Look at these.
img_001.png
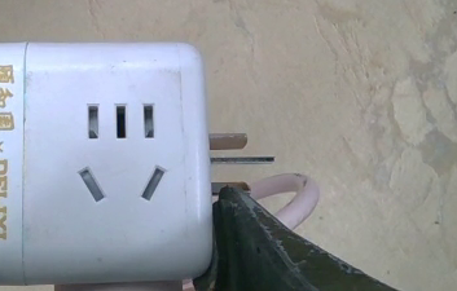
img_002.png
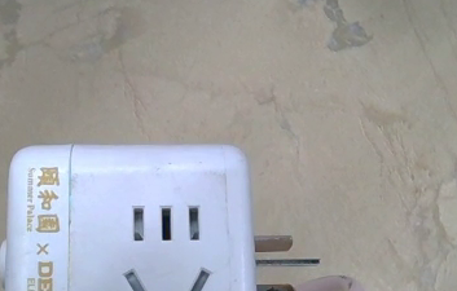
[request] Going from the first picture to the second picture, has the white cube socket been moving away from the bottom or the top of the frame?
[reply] the top
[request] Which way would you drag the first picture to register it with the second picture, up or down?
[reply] down
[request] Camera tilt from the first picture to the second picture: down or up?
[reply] up
